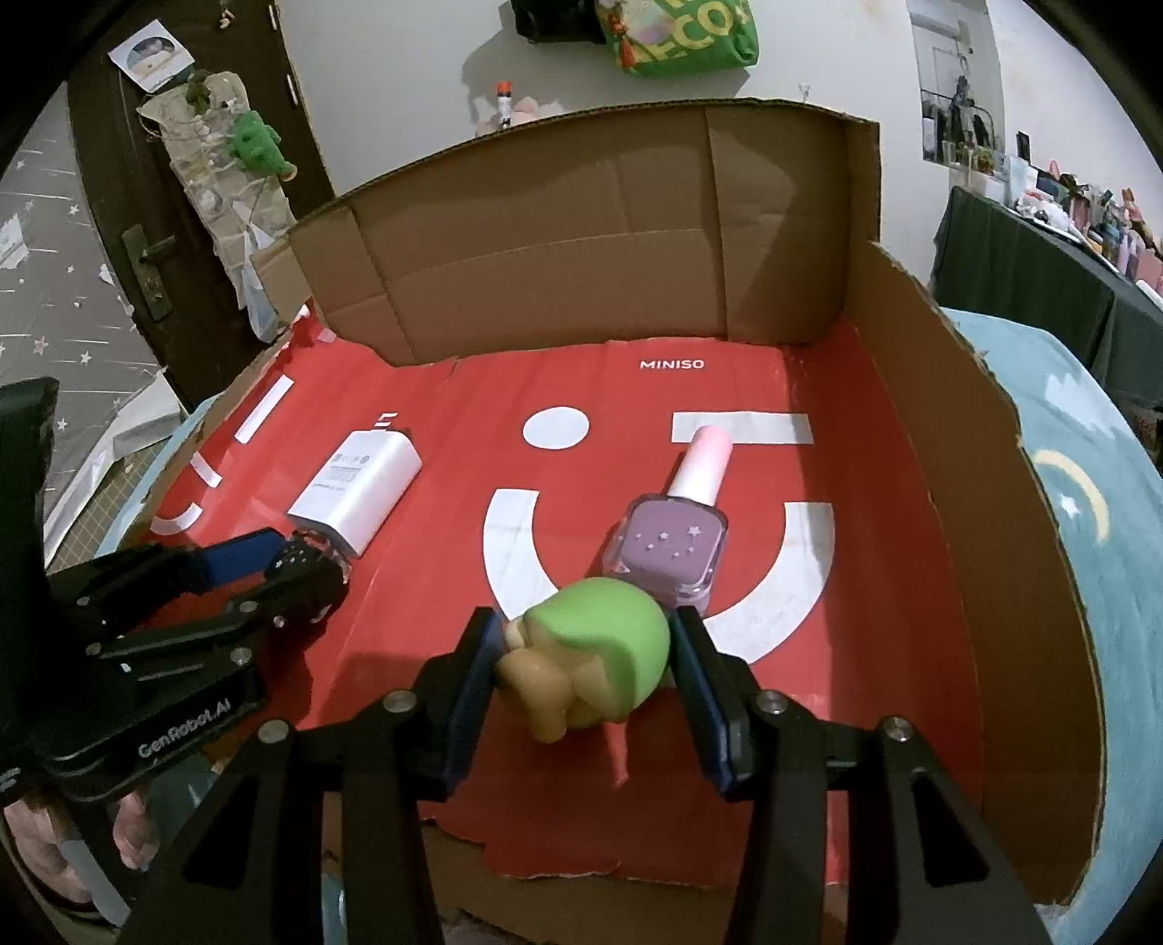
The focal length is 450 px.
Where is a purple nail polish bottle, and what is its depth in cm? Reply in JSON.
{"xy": [668, 543], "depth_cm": 13.5}
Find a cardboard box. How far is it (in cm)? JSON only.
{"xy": [684, 218], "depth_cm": 18.6}
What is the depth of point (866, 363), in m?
0.17
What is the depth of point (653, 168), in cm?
16.8
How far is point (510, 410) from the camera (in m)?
0.23
